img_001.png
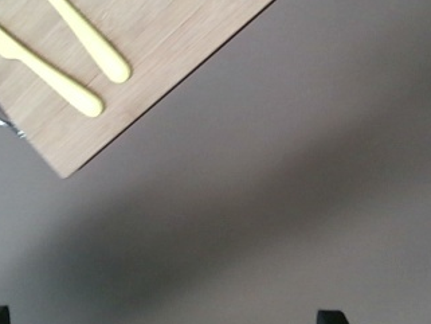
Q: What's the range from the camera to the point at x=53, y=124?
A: Around 517mm.
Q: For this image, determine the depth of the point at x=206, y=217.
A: The point at x=206, y=217 sits about 531mm away.
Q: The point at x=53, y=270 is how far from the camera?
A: It's roughly 611mm from the lens.
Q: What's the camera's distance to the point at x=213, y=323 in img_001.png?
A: I'd say 585mm.
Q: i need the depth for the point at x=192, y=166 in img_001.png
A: The depth is 511mm.
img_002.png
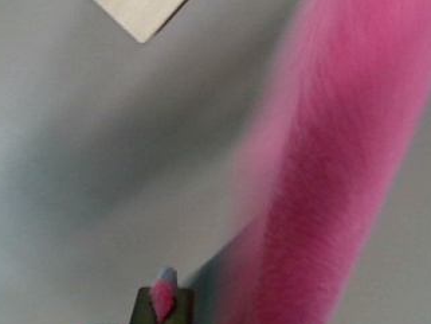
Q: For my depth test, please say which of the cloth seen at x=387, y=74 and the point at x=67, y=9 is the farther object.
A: The point at x=67, y=9 is the farther one.
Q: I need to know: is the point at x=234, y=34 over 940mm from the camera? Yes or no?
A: no
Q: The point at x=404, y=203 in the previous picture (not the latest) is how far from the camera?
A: Approximately 476mm.
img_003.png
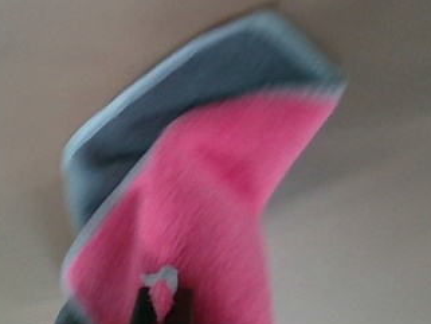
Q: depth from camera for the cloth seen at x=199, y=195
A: Maybe 171mm.
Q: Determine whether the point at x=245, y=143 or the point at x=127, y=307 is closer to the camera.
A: The point at x=127, y=307 is nearer the lens.
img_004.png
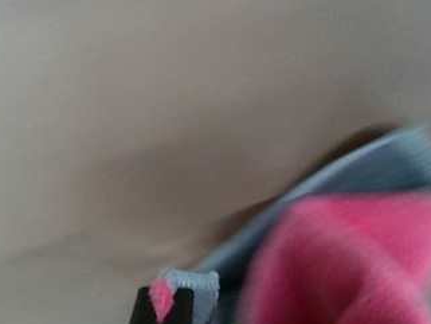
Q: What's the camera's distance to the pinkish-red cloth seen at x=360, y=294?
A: Around 154mm.
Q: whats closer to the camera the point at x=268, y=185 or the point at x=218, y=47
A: Should be the point at x=218, y=47.
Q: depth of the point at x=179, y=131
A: Roughly 184mm from the viewpoint.
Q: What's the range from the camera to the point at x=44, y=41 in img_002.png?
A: That's 496mm.
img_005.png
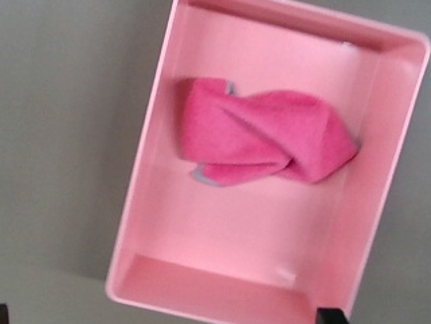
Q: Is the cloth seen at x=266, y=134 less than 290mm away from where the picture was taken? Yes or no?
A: no
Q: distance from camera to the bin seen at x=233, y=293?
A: Maybe 583mm.
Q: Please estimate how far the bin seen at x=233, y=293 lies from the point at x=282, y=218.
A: About 103mm.
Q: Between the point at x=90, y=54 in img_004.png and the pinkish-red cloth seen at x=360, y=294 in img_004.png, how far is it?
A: Roughly 111mm in a straight line.
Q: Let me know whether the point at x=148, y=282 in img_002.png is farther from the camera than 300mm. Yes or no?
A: yes
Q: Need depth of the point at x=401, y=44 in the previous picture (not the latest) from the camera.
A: About 189mm.
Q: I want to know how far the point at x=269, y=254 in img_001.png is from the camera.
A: Around 532mm.
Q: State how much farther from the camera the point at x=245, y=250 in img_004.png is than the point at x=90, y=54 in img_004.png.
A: 40mm behind.
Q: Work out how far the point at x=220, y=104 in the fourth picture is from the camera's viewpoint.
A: Depth: 183mm.
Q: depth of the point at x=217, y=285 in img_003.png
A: Its depth is about 156mm.
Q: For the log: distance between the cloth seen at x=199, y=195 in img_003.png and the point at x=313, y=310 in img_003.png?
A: Around 187mm, point to point.
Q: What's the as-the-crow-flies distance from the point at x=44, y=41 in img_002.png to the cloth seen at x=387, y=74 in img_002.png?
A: About 391mm, straight-line.
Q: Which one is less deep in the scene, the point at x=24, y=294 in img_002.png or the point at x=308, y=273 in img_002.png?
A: The point at x=308, y=273 in img_002.png is nearer.
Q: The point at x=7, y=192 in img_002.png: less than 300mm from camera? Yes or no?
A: no
